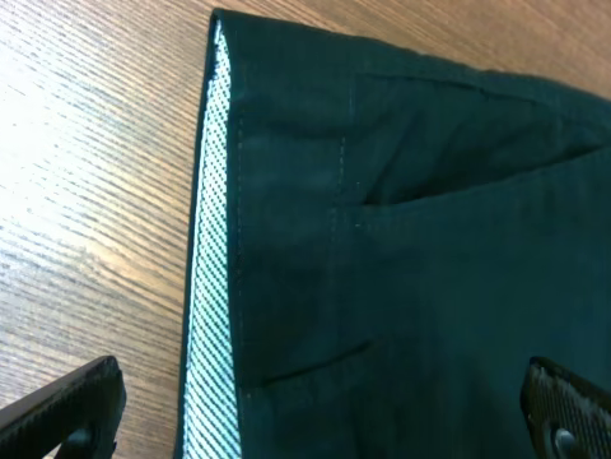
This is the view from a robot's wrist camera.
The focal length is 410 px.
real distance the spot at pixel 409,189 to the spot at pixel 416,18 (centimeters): 8.3
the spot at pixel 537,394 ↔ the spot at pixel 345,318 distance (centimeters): 8.6
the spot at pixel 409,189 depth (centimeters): 17.9
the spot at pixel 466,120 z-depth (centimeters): 18.5
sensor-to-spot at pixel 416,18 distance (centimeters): 19.1
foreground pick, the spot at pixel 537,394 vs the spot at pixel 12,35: spot at pixel 537,394
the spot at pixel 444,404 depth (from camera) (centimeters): 17.4
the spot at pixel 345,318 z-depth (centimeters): 16.5
